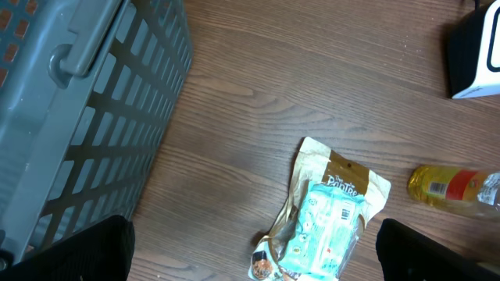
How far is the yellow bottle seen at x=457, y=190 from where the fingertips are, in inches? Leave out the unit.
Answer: 13
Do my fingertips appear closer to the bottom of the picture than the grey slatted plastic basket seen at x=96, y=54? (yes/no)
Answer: Yes.
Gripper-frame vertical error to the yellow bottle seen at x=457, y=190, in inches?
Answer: down: 5
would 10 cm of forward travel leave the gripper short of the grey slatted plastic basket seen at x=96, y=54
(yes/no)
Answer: No.
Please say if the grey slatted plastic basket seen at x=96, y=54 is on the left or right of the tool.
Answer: left
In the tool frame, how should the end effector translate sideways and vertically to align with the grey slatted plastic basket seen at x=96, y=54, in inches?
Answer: left: 3, up: 2
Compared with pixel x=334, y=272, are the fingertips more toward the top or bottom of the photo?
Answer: Top.
